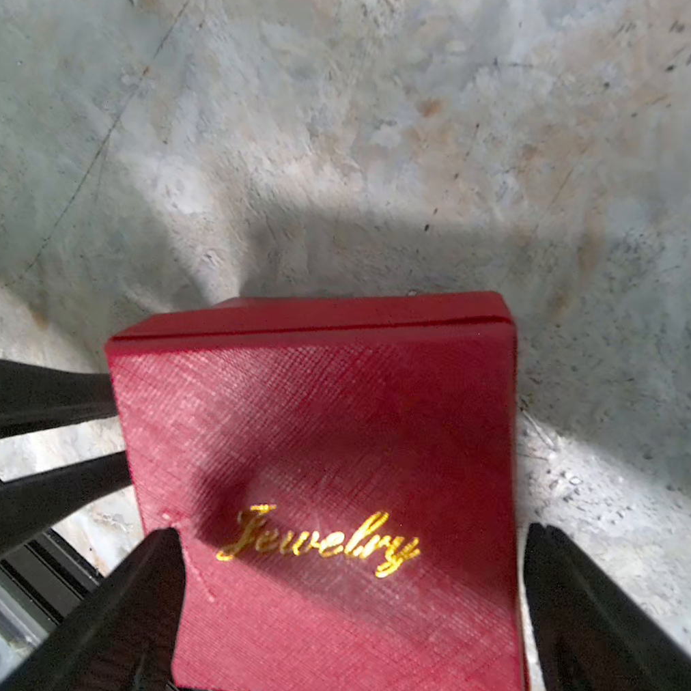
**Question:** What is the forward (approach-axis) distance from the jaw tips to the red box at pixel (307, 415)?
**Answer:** 0.007 m

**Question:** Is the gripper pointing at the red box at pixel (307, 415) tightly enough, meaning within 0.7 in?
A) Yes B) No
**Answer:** B)

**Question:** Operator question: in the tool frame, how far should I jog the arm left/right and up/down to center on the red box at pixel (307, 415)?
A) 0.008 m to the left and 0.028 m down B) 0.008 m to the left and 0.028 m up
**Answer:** B)

